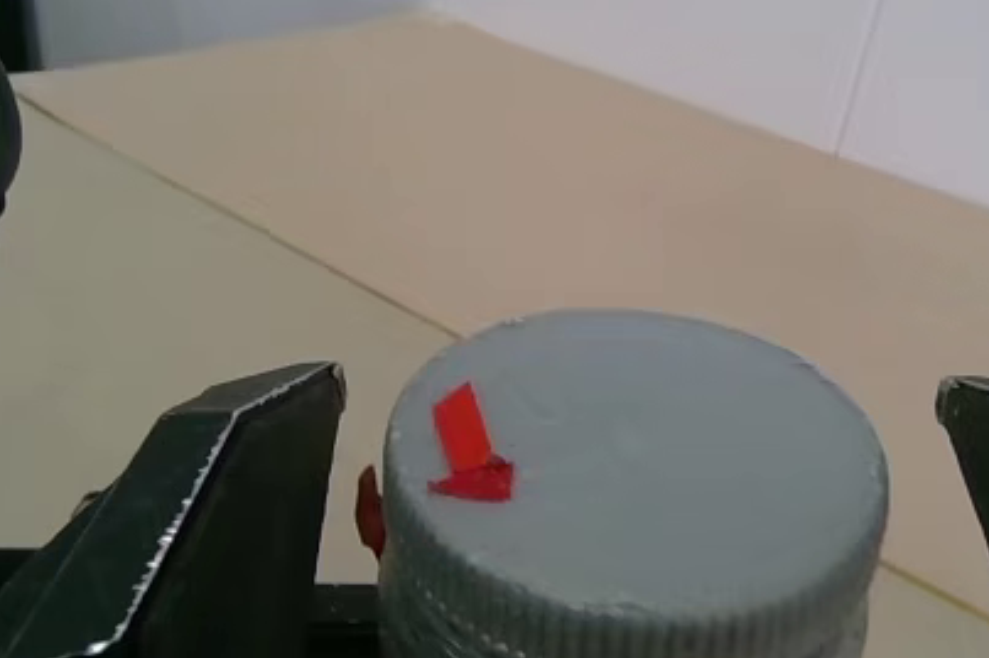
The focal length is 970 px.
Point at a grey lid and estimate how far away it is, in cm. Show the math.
Location: (690, 526)
Endpoints: (386, 462), (879, 532)
Span in the image = sqrt((879 - 386)**2 + (532 - 462)**2) = 498 px
Physical span ~ 4.1 cm
Distance = focal length * physical span / span in the image = 970 * 4.1 / 498 = 8.0 cm
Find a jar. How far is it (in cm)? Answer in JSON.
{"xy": [629, 632], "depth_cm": 6.9}
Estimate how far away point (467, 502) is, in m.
0.076
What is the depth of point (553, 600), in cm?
6.8
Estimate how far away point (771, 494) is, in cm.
7.8
